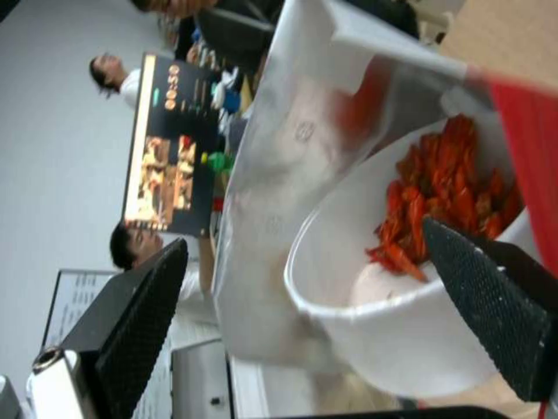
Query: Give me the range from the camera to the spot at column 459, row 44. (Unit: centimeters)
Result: ~42.2 centimeters
